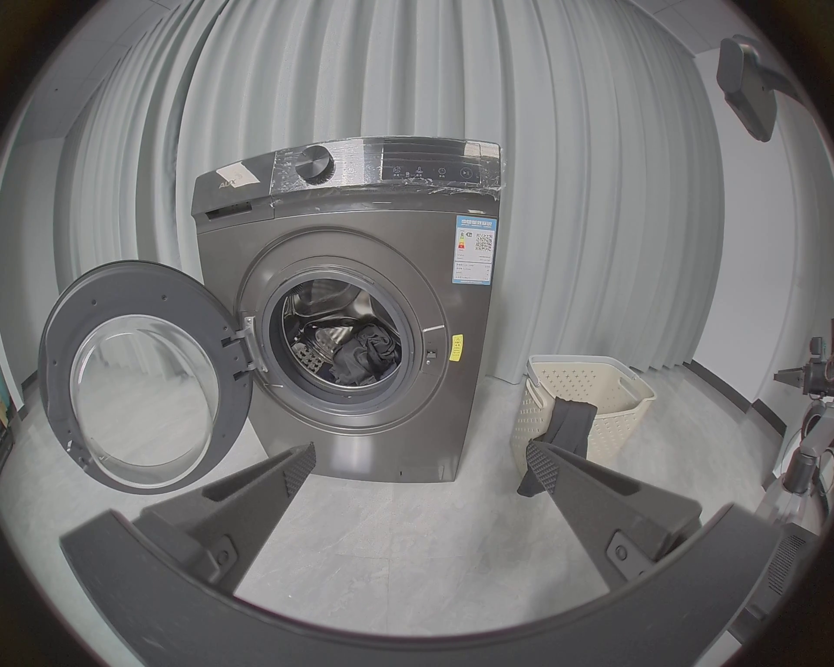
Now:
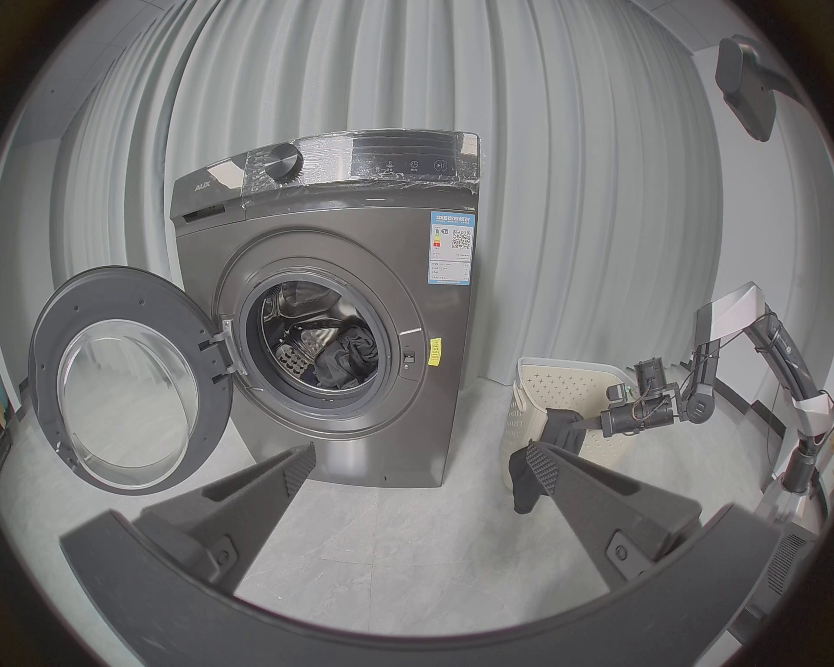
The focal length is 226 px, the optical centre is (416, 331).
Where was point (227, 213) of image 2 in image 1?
[254, 211]
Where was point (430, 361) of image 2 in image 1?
[451, 357]
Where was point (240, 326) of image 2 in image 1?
[264, 323]
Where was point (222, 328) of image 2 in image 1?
[243, 325]
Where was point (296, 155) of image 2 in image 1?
[328, 157]
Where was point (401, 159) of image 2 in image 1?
[429, 165]
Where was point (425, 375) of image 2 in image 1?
[446, 371]
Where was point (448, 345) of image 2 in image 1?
[468, 341]
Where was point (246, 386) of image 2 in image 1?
[265, 383]
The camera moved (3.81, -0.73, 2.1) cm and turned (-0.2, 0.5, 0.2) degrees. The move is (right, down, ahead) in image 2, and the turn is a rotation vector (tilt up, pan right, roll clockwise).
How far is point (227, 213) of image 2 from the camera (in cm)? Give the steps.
Same point in image 1: (254, 211)
Lens distortion: too large to triangulate
Estimated depth: about 29.2 cm
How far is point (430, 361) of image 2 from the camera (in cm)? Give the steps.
Same point in image 1: (451, 357)
Lens distortion: small
Corrected for the turn = (451, 357) rotated by (0.2, -0.5, -0.2) degrees = (449, 356)
Parallax in x = 449 - 430 = 19 px
Pixels from centre = 449 - 416 = 33 px
Depth = (focal length * move right - pixels from centre * move ahead) / parallax = (226 * 3.81 - 33 * 2.1) / 19 = (861.06 - 69.3) / 19 = 791.76 / 19 = 41.7 cm
